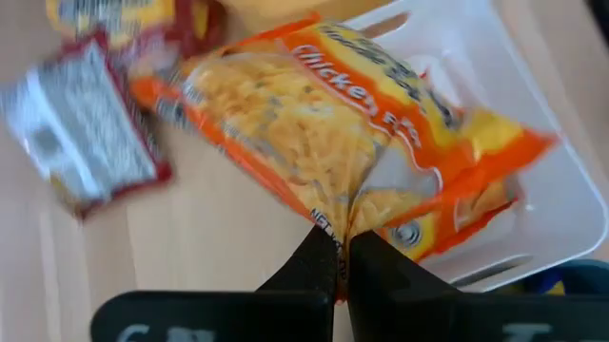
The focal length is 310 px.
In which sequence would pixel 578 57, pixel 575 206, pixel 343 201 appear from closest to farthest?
pixel 343 201 < pixel 575 206 < pixel 578 57

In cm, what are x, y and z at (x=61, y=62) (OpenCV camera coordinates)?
(-22.9, -10.4, 28.3)

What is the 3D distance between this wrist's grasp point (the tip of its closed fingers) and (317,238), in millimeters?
26

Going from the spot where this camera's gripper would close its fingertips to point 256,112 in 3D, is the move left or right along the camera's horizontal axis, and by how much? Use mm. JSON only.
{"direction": "left", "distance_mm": 27}

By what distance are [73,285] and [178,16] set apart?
29.2 centimetres

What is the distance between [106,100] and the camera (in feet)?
0.938

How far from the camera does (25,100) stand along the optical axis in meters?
0.283

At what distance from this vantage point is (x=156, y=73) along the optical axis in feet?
0.930

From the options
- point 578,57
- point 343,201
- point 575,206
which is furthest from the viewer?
point 578,57

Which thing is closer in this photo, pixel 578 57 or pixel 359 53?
pixel 359 53

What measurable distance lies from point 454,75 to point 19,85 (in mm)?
396

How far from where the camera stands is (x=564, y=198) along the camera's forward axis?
198mm

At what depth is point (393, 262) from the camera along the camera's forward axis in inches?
2.77

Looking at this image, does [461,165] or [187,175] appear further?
[187,175]

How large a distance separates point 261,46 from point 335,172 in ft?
0.191

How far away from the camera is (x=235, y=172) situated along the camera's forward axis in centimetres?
31.3

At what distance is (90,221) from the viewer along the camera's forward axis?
32.7cm

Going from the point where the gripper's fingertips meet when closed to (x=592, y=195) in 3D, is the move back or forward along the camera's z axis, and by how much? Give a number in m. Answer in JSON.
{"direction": "forward", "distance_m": 0.071}

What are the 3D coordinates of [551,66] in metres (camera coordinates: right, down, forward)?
(0.222, -0.098, 0.277)

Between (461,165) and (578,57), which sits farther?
(578,57)

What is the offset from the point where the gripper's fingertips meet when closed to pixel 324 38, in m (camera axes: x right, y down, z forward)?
(-0.004, -0.069, 0.003)

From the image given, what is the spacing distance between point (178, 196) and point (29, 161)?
0.194 meters

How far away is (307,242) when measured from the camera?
0.082 m

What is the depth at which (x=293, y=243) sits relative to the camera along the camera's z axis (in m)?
0.294

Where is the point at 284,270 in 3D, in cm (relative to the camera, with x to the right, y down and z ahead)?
(-0.5, 2.1, 6.7)

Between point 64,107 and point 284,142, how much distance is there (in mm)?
294
